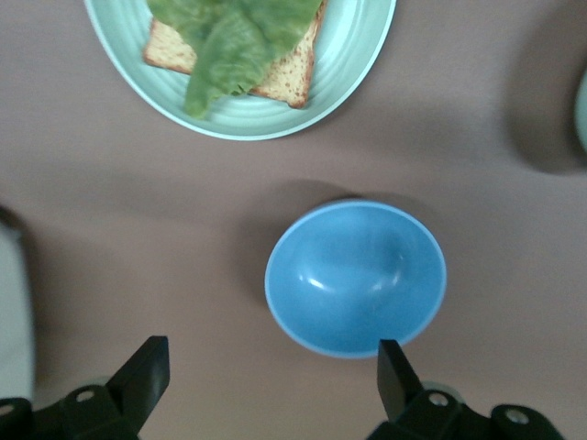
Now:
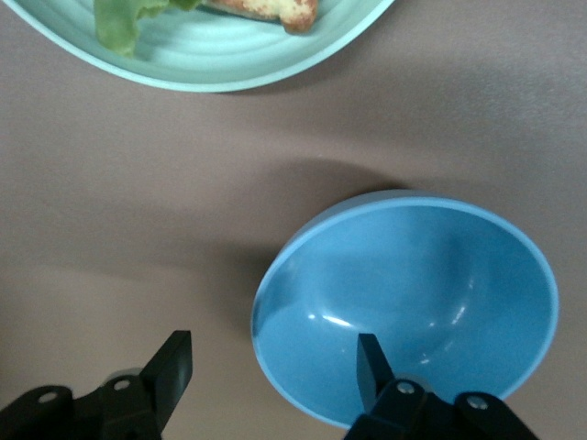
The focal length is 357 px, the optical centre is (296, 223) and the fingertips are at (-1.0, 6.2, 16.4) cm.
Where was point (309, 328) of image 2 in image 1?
[300, 286]
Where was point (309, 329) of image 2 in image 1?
[300, 287]
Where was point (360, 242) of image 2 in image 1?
[334, 229]
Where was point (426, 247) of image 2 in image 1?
[374, 235]
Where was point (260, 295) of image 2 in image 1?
[271, 260]
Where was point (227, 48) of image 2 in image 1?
[255, 113]
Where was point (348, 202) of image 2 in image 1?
[325, 203]
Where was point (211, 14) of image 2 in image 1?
[248, 95]
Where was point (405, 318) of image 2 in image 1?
[361, 282]
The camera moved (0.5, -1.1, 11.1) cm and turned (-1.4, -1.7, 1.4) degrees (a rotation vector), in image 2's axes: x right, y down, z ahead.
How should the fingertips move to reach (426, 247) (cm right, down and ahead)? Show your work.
Match in image 1: (374, 235)
Lens distortion: small
Corrected for the turn = (374, 235) rotated by (1.4, 1.7, -1.4) degrees = (385, 224)
Parallax in x = 385 - 426 = -41 px
Pixels from centre = 385 - 296 = 89 px
Depth = (focal length * move right - pixels from centre * move ahead) / parallax = (357 * 0.5 - 89 * 11.1) / (-41) = (178.5 - 987.9) / (-41) = -809.4 / (-41) = 19.7 cm
Right of the camera = (x - centre x) * depth / focal length = (426 - 296) * 19.7 / 357 = 7.2 cm
Down from the camera = (y - centre y) * depth / focal length = (247 - 223) * 19.7 / 357 = 1.3 cm
From the fingertips = (right, down, depth) - fingertips = (7.2, 1.3, 19.7) - (-1.0, 6.2, 16.4) = (8.2, -4.9, 3.3) cm
Between the fingers? no
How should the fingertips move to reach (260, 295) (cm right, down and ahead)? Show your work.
Match in image 1: (271, 260)
Lens distortion: small
Corrected for the turn = (271, 260) rotated by (1.4, 1.7, -1.4) degrees = (282, 252)
Parallax in y = 252 - 295 = -43 px
Pixels from centre = 252 - 223 = 29 px
Depth = (focal length * move down - pixels from centre * move ahead) / parallax = (357 * (-1.1) - 29 * 11.1) / (-43) = (-392.7 - 321.9) / (-43) = -714.6 / (-43) = 16.6 cm
Right of the camera = (x - centre x) * depth / focal length = (260 - 296) * 16.6 / 357 = -1.7 cm
Down from the camera = (y - centre y) * depth / focal length = (295 - 223) * 16.6 / 357 = 3.3 cm
From the fingertips = (right, down, depth) - fingertips = (-1.7, 3.3, 16.6) - (-1.0, 6.2, 16.4) = (-0.7, -2.9, 0.2) cm
Between the fingers? no
